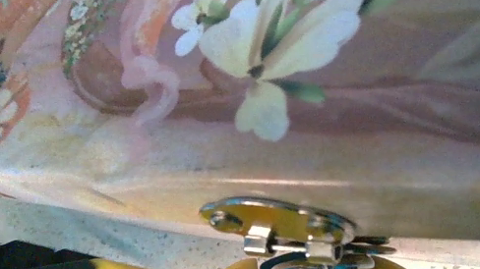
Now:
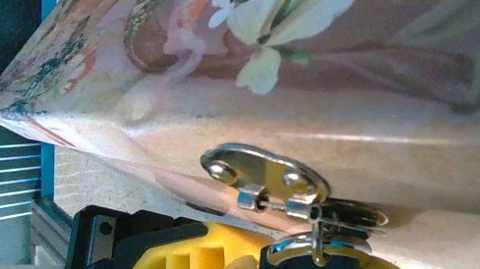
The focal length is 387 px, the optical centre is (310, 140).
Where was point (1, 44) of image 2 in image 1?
out of view
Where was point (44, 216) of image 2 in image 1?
out of view
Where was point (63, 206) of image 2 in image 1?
out of view
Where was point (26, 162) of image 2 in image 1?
out of view
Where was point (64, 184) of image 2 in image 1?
out of view
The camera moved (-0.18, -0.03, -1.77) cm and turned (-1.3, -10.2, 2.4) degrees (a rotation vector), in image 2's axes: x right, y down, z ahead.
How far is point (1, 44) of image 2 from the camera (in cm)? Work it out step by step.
In image 1: out of view, so can't triangulate
Estimated depth ~ 51.3 cm
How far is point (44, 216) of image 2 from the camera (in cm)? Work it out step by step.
In image 1: out of view, so can't triangulate
Estimated depth ~ 55.8 cm
